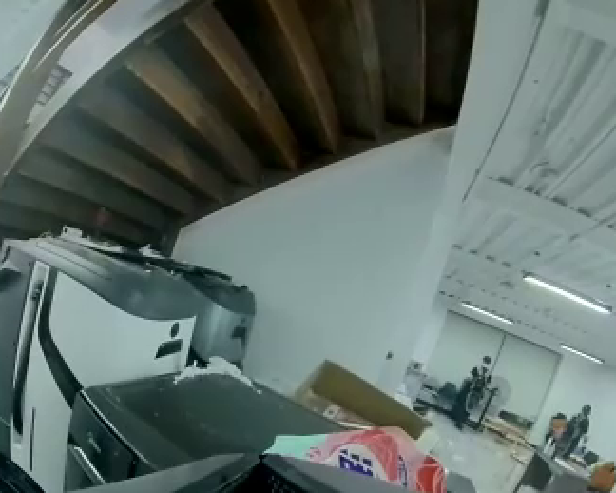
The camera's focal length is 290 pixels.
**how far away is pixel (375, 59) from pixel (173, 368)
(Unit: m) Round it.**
Approx. 1.6 meters.

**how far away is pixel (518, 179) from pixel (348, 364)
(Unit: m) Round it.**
Approx. 1.9 meters.

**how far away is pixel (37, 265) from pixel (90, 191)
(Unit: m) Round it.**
Approx. 1.1 meters.

